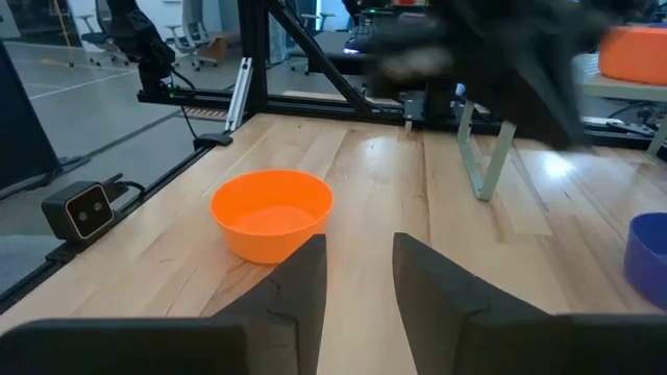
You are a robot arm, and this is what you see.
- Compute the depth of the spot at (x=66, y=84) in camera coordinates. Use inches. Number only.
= 137.0
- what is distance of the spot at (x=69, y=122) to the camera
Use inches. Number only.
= 104.2
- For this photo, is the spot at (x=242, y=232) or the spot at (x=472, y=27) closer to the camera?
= spot at (x=472, y=27)
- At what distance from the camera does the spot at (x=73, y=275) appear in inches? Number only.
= 11.8
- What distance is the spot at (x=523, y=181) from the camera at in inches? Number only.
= 18.5
